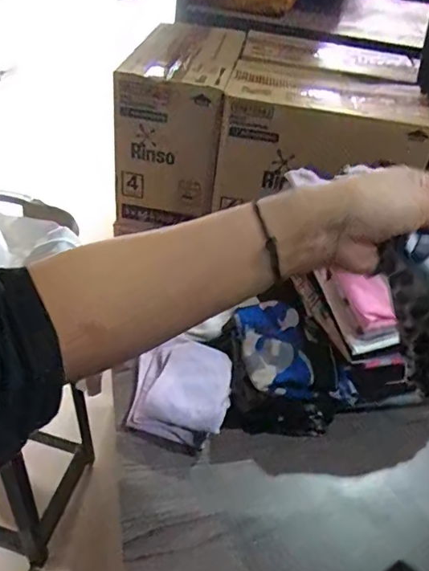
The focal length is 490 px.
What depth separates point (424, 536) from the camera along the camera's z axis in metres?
0.610

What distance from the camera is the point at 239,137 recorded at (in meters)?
0.949

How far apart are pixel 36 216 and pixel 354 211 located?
0.926 meters

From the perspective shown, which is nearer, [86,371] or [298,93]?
[86,371]

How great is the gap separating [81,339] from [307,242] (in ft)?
0.503

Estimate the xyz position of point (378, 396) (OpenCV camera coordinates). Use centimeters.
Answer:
(24.2, 16.3, 73.1)

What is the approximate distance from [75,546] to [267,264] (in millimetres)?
1233

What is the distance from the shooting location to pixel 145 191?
109.6cm

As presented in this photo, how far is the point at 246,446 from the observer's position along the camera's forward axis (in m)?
0.669

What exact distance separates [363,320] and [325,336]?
4.39 inches

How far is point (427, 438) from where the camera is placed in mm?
708

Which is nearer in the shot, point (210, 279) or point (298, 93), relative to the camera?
point (210, 279)

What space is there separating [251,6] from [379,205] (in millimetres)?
1235

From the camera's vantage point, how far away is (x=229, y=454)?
65.8 cm

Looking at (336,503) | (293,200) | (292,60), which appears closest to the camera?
(293,200)

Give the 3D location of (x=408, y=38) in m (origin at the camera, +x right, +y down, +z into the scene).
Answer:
(0.590, -0.753, 1.498)

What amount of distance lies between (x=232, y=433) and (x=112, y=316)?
0.422m

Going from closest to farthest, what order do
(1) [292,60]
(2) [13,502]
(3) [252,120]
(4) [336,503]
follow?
(4) [336,503], (3) [252,120], (1) [292,60], (2) [13,502]

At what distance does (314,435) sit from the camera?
0.687 meters

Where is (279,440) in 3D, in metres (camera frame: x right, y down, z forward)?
(0.089, 0.214, 0.682)

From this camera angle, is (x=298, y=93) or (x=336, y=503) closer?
(x=336, y=503)

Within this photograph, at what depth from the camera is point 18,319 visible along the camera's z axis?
0.955 ft

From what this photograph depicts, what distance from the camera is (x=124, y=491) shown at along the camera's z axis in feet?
1.987
